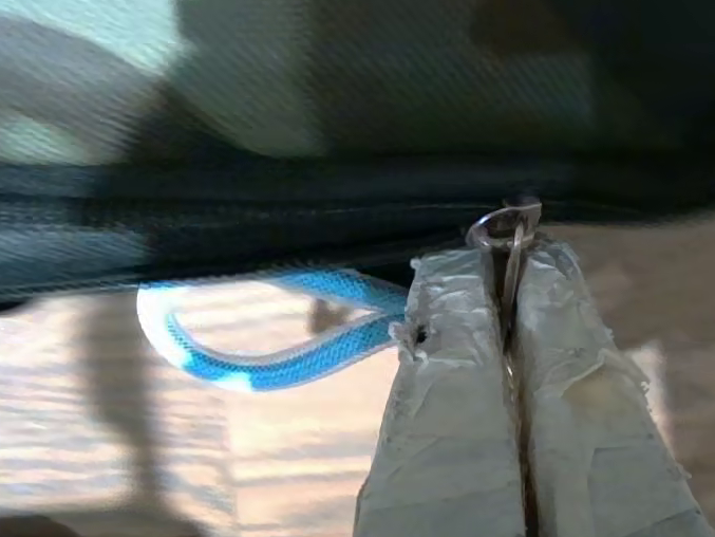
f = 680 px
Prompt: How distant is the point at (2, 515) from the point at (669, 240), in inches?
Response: Somewhere around 13.3 inches.

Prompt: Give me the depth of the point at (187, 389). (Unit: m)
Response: 0.313 metres or so.

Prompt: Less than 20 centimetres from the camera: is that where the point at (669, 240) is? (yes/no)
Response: no

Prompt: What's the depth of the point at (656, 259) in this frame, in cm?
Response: 29.7 centimetres.

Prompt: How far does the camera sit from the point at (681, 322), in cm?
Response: About 31.3 centimetres.

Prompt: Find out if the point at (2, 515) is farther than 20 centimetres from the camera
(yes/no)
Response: yes

